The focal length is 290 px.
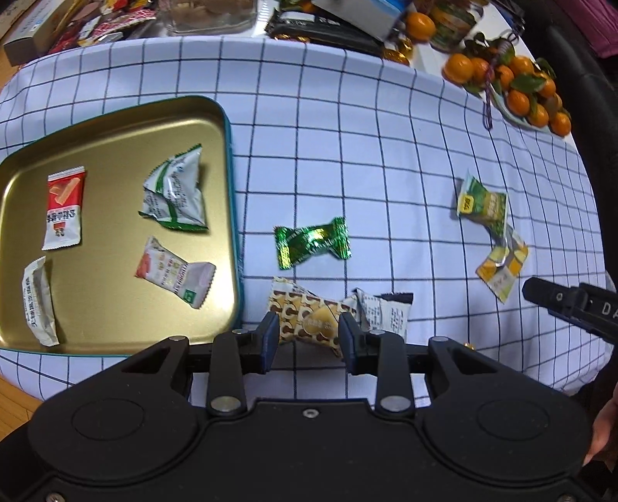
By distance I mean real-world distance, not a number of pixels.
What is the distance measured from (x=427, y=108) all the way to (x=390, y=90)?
50 millimetres

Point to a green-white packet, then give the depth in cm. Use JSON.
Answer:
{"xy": [176, 195], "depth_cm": 19.0}

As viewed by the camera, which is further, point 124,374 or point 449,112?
point 449,112

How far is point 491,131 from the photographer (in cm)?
30.0

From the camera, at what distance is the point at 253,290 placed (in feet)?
0.716

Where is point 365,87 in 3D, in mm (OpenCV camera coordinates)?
(56, -173, 265)

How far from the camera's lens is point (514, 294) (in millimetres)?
256

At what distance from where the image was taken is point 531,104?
28.7 centimetres

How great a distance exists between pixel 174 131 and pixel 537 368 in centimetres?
46.7

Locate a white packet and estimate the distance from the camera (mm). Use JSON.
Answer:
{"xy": [382, 315], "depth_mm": 207}

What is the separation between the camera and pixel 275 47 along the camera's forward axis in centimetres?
22.6

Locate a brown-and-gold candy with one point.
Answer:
[309,318]

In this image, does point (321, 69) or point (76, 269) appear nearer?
point (76, 269)

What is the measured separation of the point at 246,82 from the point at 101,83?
161mm

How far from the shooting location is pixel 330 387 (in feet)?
0.690

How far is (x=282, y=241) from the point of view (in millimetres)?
224

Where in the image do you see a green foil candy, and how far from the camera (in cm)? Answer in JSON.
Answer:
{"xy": [313, 241], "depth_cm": 22.5}

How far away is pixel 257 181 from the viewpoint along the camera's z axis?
238 mm

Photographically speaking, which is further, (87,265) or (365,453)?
(87,265)

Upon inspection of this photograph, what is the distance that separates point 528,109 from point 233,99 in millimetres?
402

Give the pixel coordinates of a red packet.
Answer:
[64,210]

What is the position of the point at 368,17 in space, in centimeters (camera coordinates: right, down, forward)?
(6.5, -27.0, 24.6)
